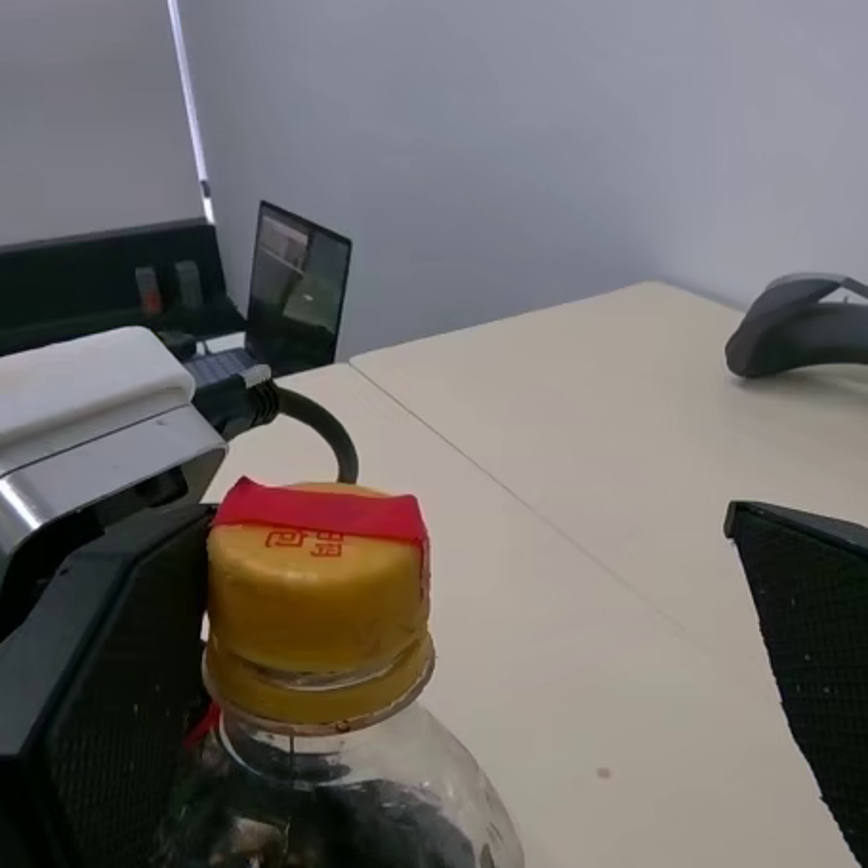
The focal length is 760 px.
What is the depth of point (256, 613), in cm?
8.7
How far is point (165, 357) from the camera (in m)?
0.122
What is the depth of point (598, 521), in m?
0.462
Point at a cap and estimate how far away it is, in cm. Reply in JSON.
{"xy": [319, 641], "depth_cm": 8.7}
